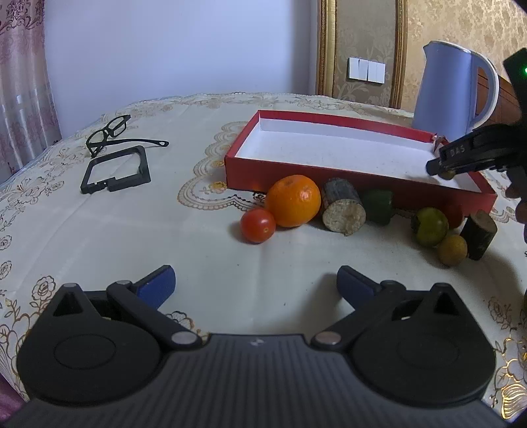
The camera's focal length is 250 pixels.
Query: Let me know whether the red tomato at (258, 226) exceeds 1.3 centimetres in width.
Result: Yes
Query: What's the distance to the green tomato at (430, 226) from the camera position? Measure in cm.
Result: 16.0 centimetres
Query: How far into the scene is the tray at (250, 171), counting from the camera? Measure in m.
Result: 0.223 metres
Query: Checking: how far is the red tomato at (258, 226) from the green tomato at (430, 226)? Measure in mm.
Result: 139 millimetres
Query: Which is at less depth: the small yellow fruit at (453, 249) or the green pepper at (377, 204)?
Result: The small yellow fruit
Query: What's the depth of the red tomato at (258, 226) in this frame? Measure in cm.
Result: 17.3 centimetres
